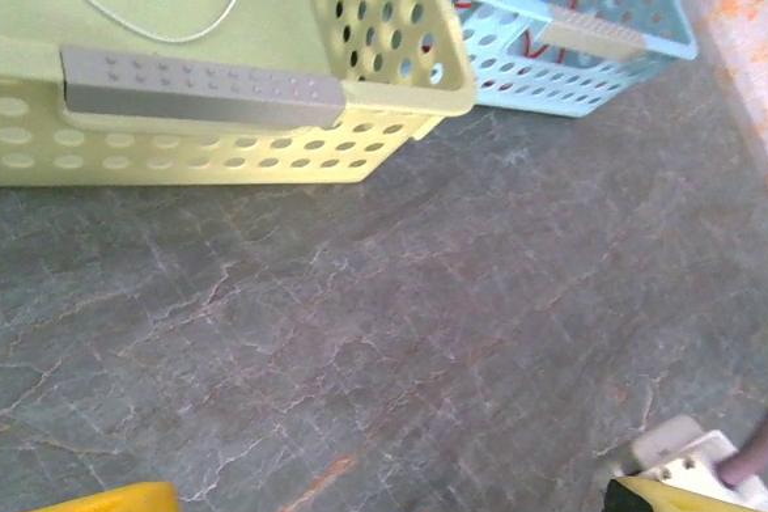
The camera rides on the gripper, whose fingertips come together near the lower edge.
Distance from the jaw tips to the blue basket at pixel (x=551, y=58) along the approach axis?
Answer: 25.4 centimeters.
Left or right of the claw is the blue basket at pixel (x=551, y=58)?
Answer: Right.
